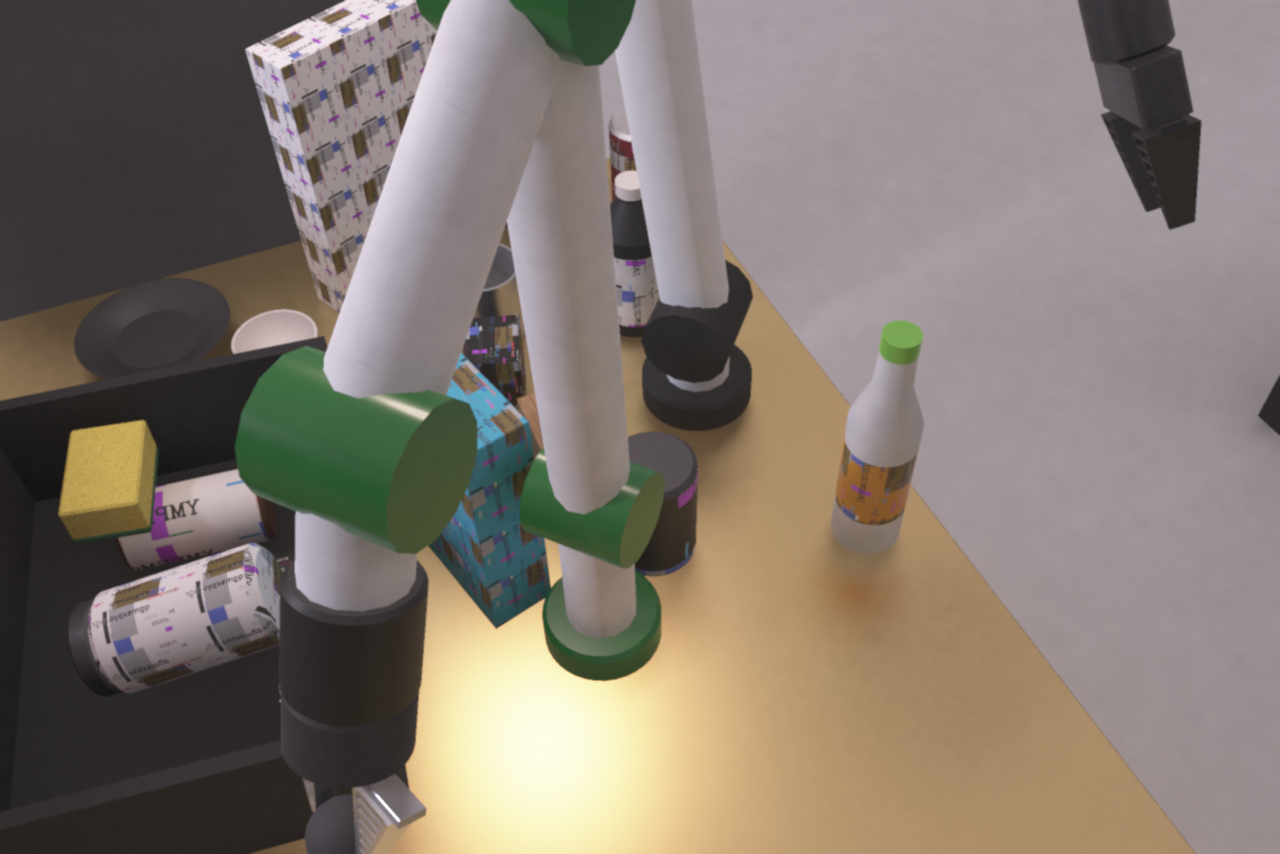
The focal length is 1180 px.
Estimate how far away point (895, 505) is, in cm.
97.9
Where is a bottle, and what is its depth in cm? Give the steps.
Location: (880, 447)
Opposite edges: (846, 429), (919, 444)
Apparent size = √((919 − 846)² + (444 − 429)²) = 75 px
Actual size ≈ 5.8 cm
Depth = focal length × actual size ÷ apparent size = 1180 × 5.8 ÷ 75 = 91.3 cm
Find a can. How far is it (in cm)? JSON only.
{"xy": [200, 521], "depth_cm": 98.8}
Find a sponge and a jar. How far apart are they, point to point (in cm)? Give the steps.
Sponge: pixel (109, 482), depth ≈ 95.2 cm
Jar: pixel (177, 621), depth ≈ 82.4 cm
Difference across the image ≈ 13.9 cm
Depth difference = 95.2 − 82.4 = 12.8 cm
Total distance = √(difference across the image² + depth difference²) = √(13.9² + 12.8²) = 18.9 cm
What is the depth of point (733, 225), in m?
2.655
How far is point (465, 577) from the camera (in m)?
0.978
